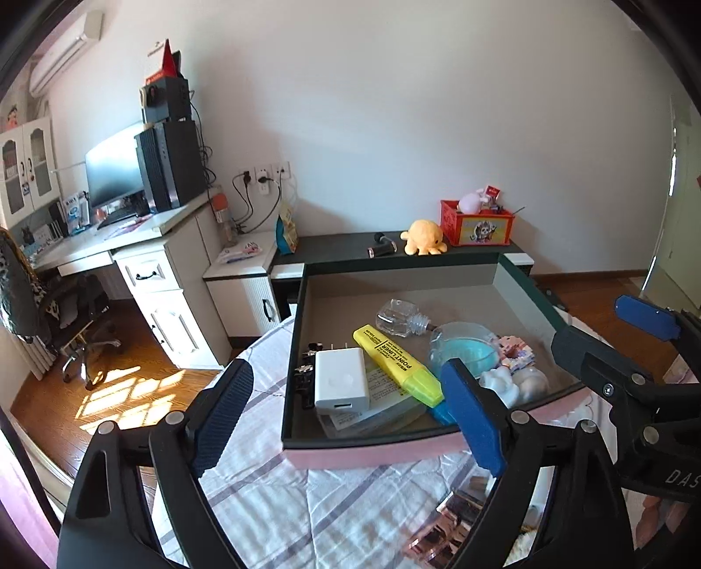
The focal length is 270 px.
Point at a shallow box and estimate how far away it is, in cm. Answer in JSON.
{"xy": [376, 452], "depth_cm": 16.1}
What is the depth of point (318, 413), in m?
0.18
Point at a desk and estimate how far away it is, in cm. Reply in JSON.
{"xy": [131, 236], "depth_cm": 73.8}
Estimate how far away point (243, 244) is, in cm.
118.0
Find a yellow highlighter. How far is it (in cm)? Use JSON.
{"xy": [395, 363], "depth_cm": 20.9}
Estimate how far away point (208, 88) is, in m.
0.89
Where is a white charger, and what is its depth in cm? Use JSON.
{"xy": [339, 378], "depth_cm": 19.3}
